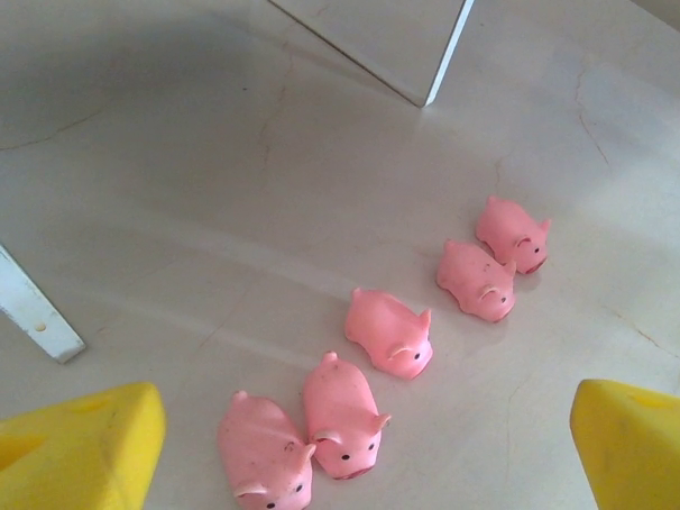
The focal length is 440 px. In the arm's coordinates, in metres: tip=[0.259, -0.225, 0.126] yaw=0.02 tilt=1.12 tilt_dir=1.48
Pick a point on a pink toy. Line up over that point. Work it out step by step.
Pink toy: at (265, 454)
Going straight down, the gripper lands at: (314, 481)
Offset right in the picture ≈ -0.020 m
Offset up in the picture ≈ 0.007 m
Picture right, in the arm's axes = (cos(yaw), sin(yaw)) = (cos(0.02), sin(0.02)) = (1.000, 0.020)
Picture up, in the arm's axes = (-sin(yaw), cos(yaw)) = (-0.020, 1.000)
Move = offset right × picture right + offset up × picture up = -0.020 × (1.000, 0.020) + 0.007 × (-0.020, 1.000) = (-0.020, 0.007) m
New position = tip + move = (0.259, -0.225) + (-0.020, 0.007) = (0.239, -0.218) m
Distance to move = √((-0.020)² + 0.007²) = 0.021 m
Lined up before the move (within 0.02 m)? 0.021 ≥ 0.02, so no
